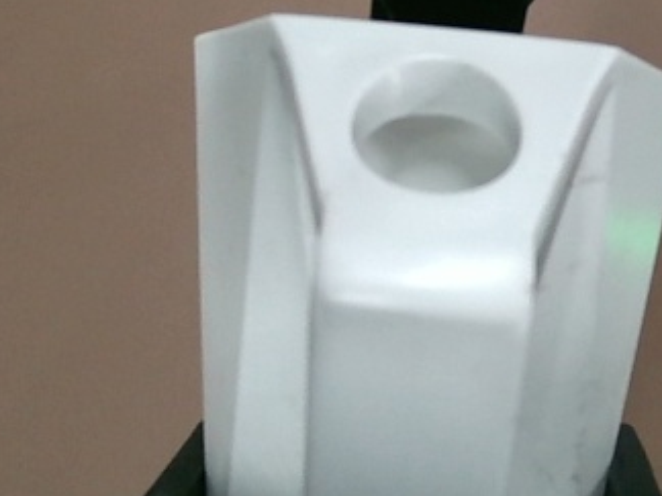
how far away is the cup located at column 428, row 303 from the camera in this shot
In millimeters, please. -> Roughly 94 mm
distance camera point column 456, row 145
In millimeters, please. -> Roughly 109 mm
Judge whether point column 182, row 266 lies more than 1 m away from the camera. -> Nope
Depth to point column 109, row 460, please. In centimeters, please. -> Roughly 55.1 cm
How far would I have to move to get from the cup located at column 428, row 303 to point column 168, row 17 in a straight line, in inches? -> Roughly 23.9 in
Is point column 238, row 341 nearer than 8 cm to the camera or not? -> Nope
